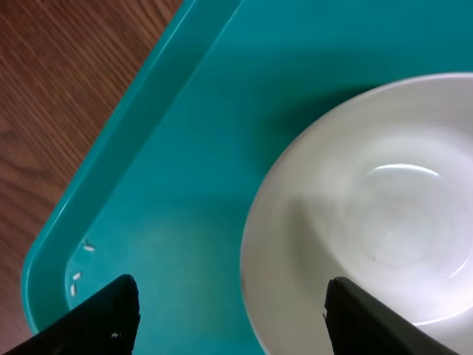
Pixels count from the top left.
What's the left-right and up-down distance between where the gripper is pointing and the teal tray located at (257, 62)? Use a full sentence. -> For the TCP to aim directly at the teal tray, the required in-plane correction is 1.1 centimetres right and 5.8 centimetres up.
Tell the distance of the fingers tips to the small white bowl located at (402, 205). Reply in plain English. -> Distance from the fingertips to the small white bowl: 8.4 centimetres.
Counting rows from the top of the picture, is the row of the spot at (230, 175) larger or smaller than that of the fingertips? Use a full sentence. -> The row number is smaller for the spot at (230, 175).
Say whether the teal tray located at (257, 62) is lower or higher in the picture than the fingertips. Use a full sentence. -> In the picture, the teal tray located at (257, 62) appears higher than the fingertips.
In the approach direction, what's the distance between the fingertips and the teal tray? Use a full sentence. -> Along the gripper's pointing direction, the teal tray lies ahead of the fingertips by 8.0 centimetres.
